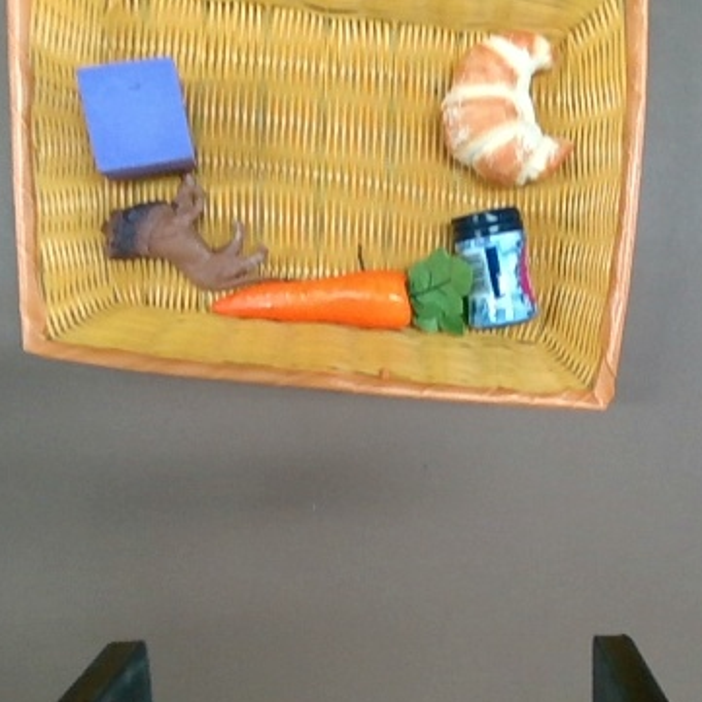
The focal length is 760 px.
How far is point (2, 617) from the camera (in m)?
0.57
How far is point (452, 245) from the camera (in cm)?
54.6
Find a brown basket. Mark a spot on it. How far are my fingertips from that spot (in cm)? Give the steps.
Where the fingertips would meet: at (375, 648), depth ≈ 16.4 cm
Brown basket: at (314, 32), depth ≈ 52.3 cm
Ahead = object depth - fingertip depth = 52.3 - 16.4 = 35.9 cm
Right of the fingertips ≈ -6.6 cm
Down from the fingertips ≈ -29.9 cm
Straight-line distance = sqrt(ahead^2 + right^2 + down^2) = sqrt(35.9^2 + (-6.6)^2 + (-29.9)^2) = 47.2 cm
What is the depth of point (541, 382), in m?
0.52
